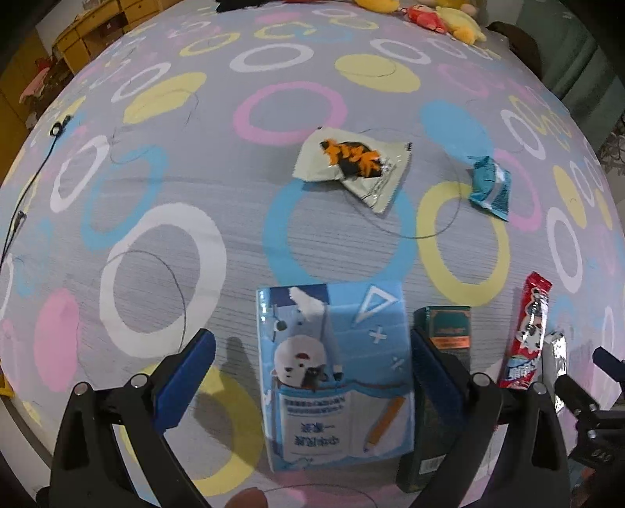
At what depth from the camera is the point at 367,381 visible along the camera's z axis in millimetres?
85

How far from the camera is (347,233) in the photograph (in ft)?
0.487

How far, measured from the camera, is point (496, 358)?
0.415ft

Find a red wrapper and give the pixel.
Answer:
[527,340]

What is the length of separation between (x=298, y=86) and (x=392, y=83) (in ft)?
0.368

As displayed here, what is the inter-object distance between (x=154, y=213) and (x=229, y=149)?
0.077 meters

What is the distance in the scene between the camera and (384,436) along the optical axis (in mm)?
77

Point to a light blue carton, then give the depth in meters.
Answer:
[335,375], 0.085 meters

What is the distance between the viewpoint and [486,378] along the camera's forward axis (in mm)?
62

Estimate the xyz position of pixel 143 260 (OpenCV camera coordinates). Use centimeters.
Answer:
(-11.6, -0.2, 13.8)

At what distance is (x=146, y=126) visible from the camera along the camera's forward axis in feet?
0.592

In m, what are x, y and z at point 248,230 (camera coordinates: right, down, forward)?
(-0.038, -0.020, 0.147)

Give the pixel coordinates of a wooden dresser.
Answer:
(90, 35)

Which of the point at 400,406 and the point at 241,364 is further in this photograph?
the point at 241,364

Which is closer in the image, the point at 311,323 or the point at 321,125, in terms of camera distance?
the point at 311,323

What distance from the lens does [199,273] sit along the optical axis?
137 mm

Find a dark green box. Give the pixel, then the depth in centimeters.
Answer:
(431,441), 9.3 centimeters

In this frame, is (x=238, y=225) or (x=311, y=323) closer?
(x=311, y=323)

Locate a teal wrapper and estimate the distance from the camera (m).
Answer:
(490, 185), 0.149 m

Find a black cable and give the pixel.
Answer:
(19, 219)

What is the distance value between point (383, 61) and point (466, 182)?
21.4cm

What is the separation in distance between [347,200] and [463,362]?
0.418 ft

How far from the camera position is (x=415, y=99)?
203 millimetres
